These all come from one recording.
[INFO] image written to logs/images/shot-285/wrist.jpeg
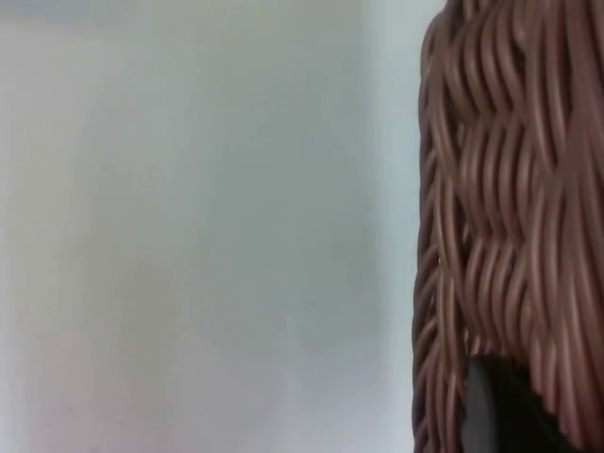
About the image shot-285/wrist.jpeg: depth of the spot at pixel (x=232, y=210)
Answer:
10.5 inches
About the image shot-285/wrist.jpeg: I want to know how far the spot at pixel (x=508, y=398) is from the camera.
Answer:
3.7 inches
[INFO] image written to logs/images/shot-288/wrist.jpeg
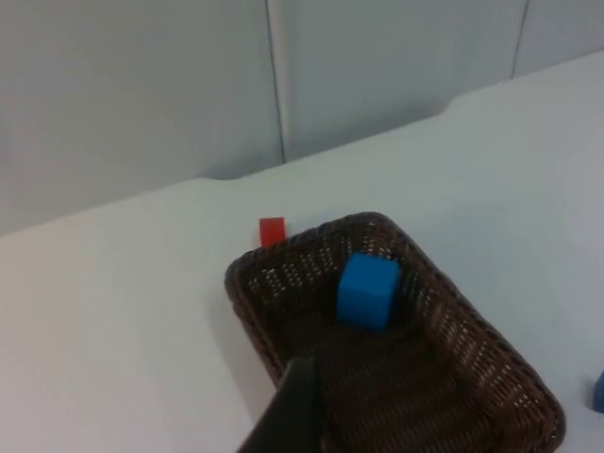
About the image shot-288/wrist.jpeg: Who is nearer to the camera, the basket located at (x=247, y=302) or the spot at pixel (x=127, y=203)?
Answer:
the basket located at (x=247, y=302)
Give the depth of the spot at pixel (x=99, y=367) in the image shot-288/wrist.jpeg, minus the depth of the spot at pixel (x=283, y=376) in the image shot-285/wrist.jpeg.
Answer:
11.3 inches
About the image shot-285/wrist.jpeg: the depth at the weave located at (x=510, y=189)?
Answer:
4.0 inches
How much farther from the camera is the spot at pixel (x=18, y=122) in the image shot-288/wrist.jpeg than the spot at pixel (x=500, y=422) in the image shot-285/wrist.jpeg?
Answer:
21.9 inches
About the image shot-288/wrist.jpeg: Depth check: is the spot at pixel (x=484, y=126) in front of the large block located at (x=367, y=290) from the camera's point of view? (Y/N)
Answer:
N
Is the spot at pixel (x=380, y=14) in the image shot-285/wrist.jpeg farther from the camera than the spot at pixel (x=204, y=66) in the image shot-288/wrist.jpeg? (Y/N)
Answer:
N
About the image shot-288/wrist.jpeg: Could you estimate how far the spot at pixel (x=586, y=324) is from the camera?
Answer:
23.0 inches
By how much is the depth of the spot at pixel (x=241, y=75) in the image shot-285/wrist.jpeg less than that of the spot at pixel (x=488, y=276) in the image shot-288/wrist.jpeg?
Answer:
14.5 inches
